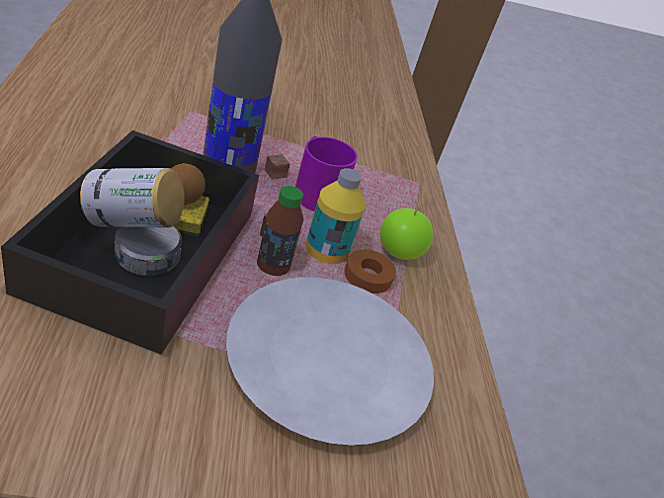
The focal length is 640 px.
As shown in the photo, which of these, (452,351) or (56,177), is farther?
(56,177)

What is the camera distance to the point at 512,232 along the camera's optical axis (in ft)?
8.539

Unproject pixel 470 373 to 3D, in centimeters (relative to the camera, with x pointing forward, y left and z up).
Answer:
(82.5, -17.6, -15.8)

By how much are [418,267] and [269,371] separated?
0.324m

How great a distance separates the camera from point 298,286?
848mm

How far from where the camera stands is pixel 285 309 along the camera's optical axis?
81.6 centimetres

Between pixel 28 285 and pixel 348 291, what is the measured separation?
399mm

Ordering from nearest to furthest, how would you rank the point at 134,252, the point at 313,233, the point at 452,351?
the point at 134,252 < the point at 452,351 < the point at 313,233

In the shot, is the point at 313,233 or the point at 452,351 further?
the point at 313,233

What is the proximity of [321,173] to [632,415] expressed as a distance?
1.516 meters

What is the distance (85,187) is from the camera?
77.3 cm

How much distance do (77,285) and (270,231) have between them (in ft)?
0.826

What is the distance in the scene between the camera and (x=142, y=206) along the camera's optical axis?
0.751 m

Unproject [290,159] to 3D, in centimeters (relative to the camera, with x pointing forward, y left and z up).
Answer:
(110.4, 7.1, 15.5)

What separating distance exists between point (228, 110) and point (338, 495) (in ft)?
1.796

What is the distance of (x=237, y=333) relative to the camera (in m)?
0.759

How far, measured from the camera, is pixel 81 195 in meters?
0.773

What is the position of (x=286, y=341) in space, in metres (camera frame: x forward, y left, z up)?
(0.781, 0.057, -0.113)

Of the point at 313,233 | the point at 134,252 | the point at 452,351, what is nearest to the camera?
the point at 134,252

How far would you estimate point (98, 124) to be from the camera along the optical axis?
1043 mm

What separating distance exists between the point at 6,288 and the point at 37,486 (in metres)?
0.254

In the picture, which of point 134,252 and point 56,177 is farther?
point 56,177

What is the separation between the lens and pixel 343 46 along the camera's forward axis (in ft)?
5.059
